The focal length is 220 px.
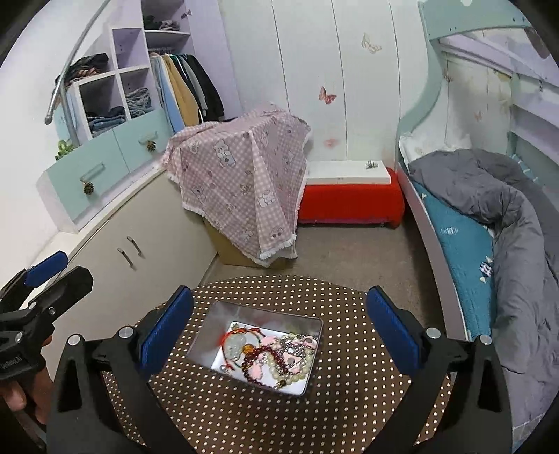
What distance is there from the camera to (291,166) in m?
1.24

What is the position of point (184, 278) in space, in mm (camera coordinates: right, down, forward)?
(-520, 280, 1099)

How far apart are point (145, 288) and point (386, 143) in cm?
173.3

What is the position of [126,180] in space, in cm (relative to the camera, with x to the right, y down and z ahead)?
(-70.6, -22.2, 81.0)

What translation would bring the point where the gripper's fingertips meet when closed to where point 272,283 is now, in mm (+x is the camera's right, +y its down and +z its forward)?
(-11, 59, 235)

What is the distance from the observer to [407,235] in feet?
4.34

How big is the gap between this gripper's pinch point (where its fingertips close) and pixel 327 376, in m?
0.19

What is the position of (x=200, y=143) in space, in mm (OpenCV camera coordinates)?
(-362, -390, 900)

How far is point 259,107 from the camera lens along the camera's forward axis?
134.0cm

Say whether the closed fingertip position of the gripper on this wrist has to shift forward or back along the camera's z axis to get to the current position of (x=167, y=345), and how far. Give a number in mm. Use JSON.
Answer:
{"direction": "back", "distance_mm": 52}

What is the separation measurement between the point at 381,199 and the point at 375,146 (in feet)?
1.43

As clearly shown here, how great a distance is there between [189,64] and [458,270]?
1771mm

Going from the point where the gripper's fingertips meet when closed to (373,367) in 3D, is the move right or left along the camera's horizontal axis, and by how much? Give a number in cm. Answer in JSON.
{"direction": "right", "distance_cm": 12.2}

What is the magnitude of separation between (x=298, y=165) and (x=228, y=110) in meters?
0.67

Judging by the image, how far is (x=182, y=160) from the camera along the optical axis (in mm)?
968

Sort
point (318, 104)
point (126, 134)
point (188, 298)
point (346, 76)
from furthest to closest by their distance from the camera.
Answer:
point (318, 104), point (346, 76), point (126, 134), point (188, 298)

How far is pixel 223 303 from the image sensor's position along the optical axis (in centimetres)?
26.9

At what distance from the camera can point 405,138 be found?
3.987 ft

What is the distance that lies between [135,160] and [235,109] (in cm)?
83.2

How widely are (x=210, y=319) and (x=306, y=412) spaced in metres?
0.17

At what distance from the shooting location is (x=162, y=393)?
8.50 inches

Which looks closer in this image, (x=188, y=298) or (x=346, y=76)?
(x=188, y=298)

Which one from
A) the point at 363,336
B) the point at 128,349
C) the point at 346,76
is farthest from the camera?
the point at 346,76

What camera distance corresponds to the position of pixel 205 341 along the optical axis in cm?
24.3

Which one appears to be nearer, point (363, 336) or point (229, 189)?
point (363, 336)

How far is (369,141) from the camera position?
1.38 m

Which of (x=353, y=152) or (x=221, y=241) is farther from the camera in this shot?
(x=353, y=152)
